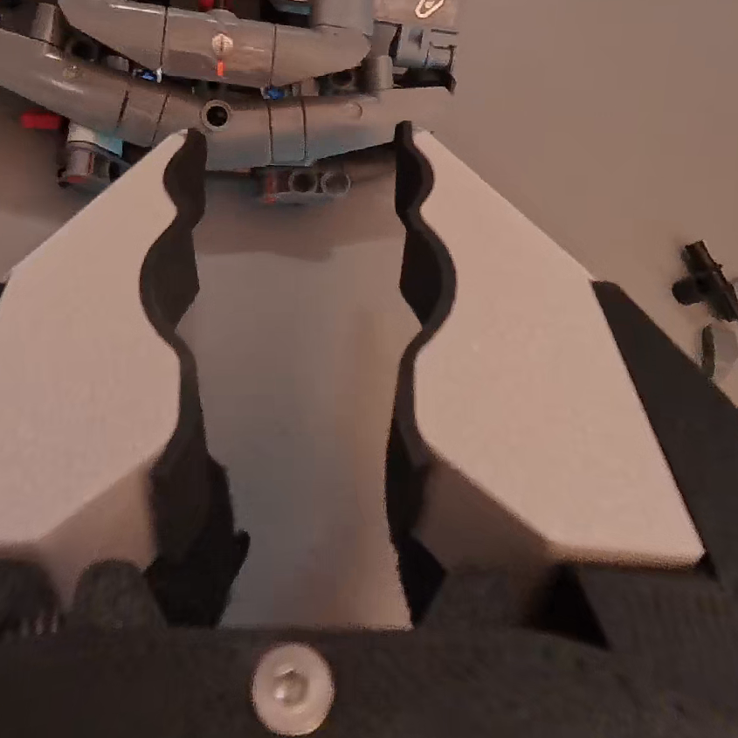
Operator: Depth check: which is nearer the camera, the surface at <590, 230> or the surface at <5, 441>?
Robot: It looks like the surface at <5, 441> is nearer.
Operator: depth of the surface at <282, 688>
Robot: It's 6 cm away.
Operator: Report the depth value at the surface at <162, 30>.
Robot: The surface at <162, 30> sits about 13 cm away.
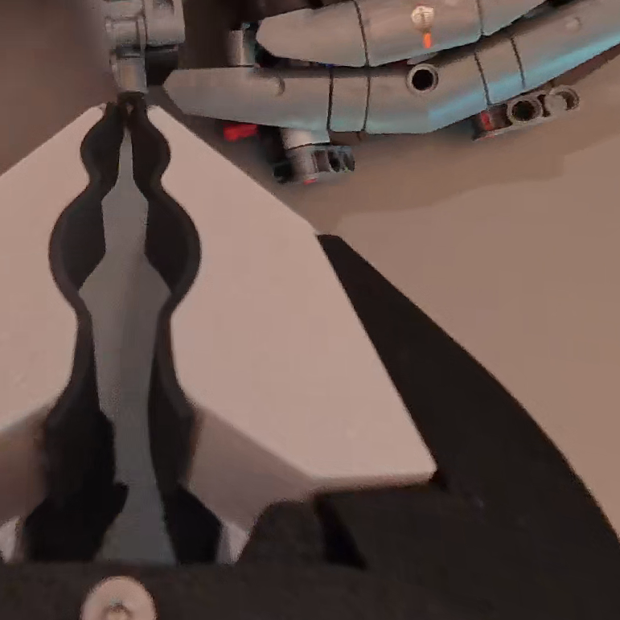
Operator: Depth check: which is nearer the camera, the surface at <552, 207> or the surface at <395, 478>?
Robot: It looks like the surface at <395, 478> is nearer.
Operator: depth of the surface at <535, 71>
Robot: It's 15 cm away.
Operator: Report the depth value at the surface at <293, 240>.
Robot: The surface at <293, 240> sits about 10 cm away.
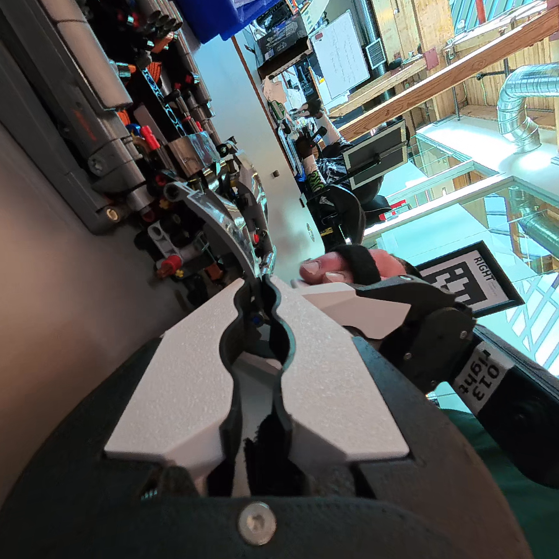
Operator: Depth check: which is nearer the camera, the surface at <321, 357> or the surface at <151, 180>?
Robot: It looks like the surface at <321, 357> is nearer.
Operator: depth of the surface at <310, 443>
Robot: It's 6 cm away.
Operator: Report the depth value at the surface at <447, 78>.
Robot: The surface at <447, 78> sits about 347 cm away.
